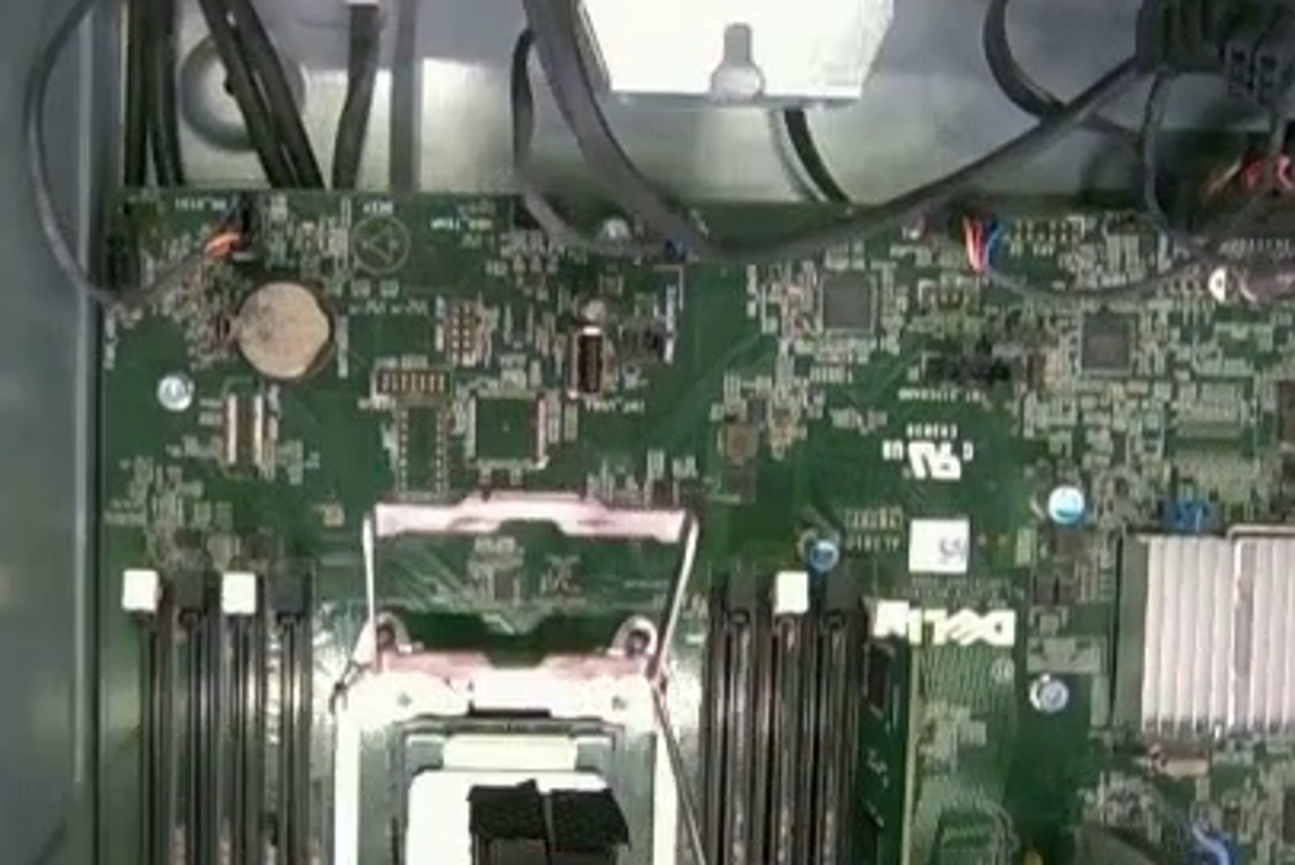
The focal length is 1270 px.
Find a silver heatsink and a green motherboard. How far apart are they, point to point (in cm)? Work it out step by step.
Silver heatsink: at (1229, 620), depth ≈ 27.5 cm
Green motherboard: at (990, 598), depth ≈ 28.4 cm
Difference in the image plane ≈ 5.0 cm
Depth difference = 28.4 - 27.5 = 0.9 cm
Distance = √(difference in the image plane² + depth difference²) = √(5.0² + 0.9²) = 5.1 cm
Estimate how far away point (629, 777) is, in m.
0.28
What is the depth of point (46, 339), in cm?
24.8
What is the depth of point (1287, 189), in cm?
27.5
